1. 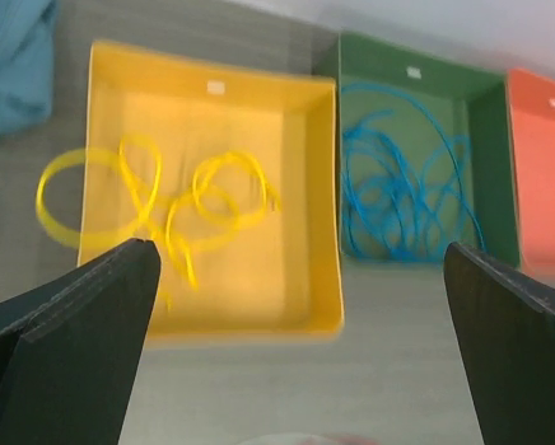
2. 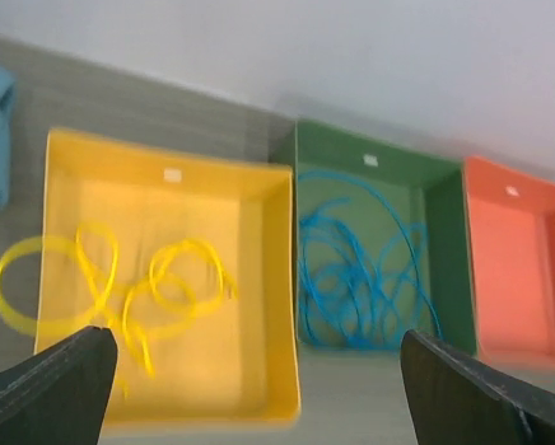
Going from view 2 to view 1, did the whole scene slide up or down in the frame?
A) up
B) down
A)
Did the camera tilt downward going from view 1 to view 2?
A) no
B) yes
A)
